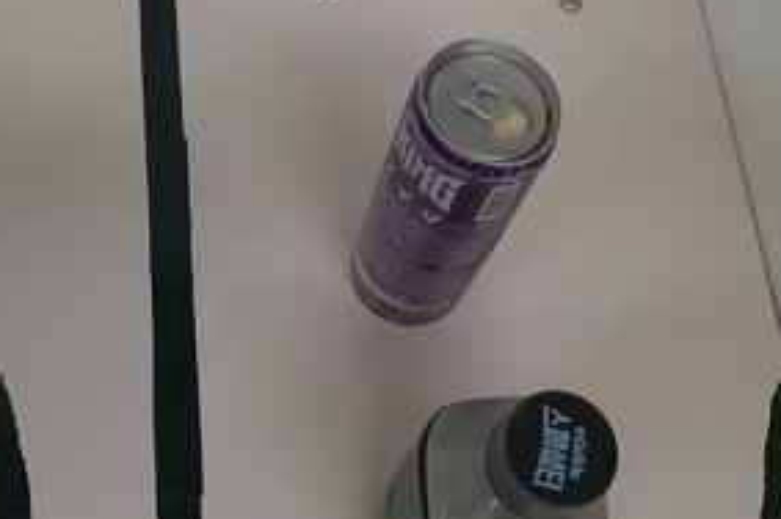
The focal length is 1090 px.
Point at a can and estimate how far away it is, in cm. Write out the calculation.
Position in the image: (476, 139)
Edge pixels: (387, 160), (516, 208)
Apparent span = sqrt((516 - 387)^2 + (208 - 160)^2) = 138 px
Real span: about 5.4 cm
Depth = focal length * real span / apparent span = 1090 * 5.4 / 138 = 42.7 cm
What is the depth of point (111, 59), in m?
0.535
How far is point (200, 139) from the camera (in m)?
0.532
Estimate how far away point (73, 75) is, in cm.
52.6
